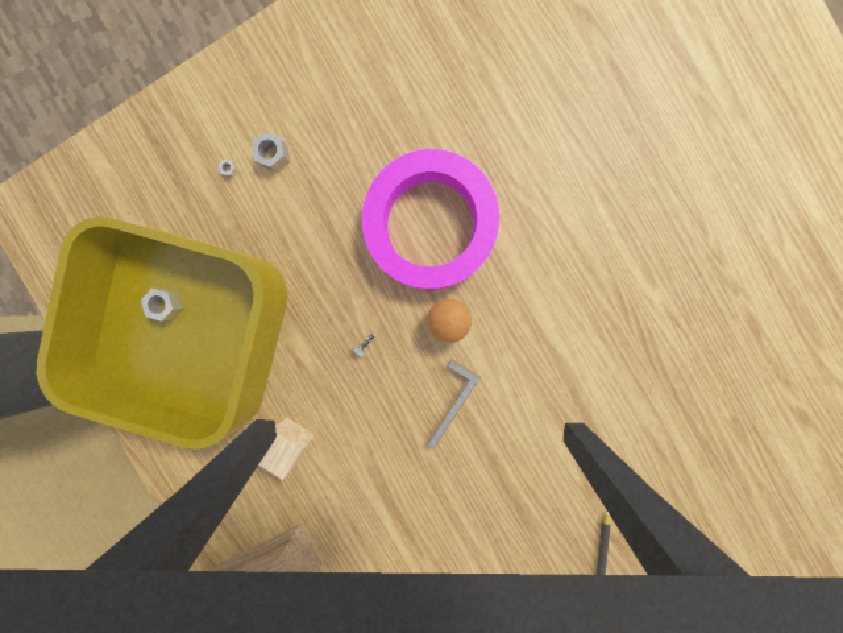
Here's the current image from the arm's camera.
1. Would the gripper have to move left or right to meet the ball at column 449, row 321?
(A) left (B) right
(B) right
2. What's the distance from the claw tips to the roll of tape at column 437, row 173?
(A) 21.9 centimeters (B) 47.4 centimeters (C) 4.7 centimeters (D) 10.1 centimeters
(A) 21.9 centimeters
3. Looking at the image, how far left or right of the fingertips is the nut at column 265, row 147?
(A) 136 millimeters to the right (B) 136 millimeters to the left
(B) 136 millimeters to the left
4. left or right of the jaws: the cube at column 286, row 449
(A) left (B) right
(A) left
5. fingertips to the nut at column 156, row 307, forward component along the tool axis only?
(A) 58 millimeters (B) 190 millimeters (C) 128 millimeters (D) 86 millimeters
(B) 190 millimeters
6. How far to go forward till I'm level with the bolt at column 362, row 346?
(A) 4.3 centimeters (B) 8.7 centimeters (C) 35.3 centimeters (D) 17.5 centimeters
(D) 17.5 centimeters
